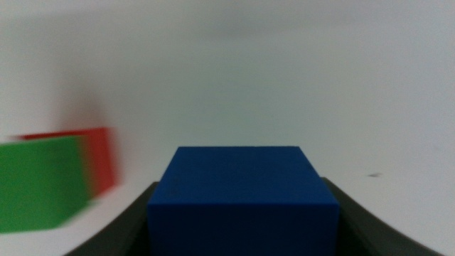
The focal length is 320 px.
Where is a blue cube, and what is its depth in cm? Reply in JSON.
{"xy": [242, 202], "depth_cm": 9.6}
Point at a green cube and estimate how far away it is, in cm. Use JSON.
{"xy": [43, 182], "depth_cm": 17.8}
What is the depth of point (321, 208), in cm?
9.8
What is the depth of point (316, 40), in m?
0.267
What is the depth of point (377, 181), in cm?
27.1
